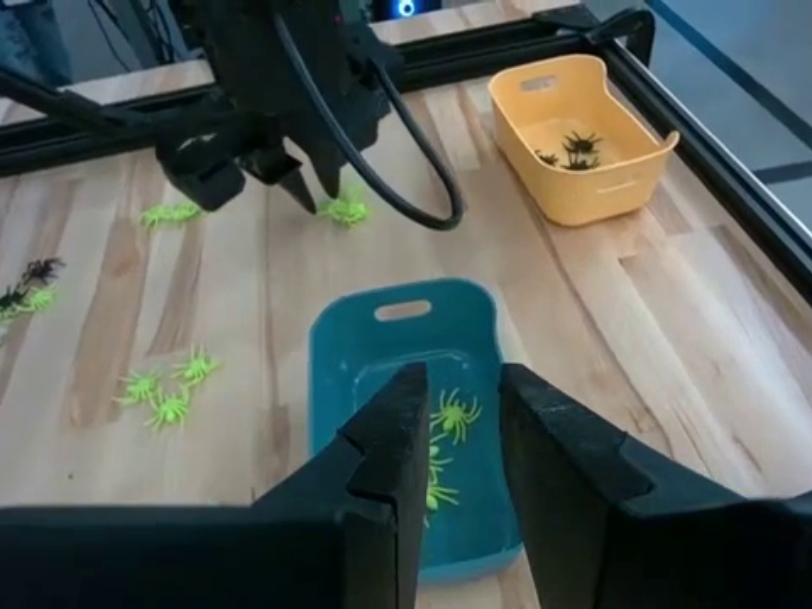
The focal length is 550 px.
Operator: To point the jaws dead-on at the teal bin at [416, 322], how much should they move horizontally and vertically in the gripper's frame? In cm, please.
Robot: Left by 1.4 cm, down by 7.3 cm
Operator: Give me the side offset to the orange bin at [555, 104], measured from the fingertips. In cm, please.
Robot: Right by 10.7 cm
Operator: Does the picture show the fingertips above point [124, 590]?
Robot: Yes
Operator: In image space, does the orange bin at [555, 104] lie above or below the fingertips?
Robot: Above
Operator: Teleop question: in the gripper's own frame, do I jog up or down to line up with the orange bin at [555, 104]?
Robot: Up
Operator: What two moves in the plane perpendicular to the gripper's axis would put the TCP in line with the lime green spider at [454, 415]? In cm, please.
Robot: Right by 0.7 cm, down by 11.9 cm
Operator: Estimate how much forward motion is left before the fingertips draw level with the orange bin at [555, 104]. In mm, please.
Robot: 422 mm
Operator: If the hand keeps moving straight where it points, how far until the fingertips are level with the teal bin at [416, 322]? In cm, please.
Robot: 21.1 cm
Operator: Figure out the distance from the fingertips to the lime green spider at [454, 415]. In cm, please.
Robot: 21.6 cm
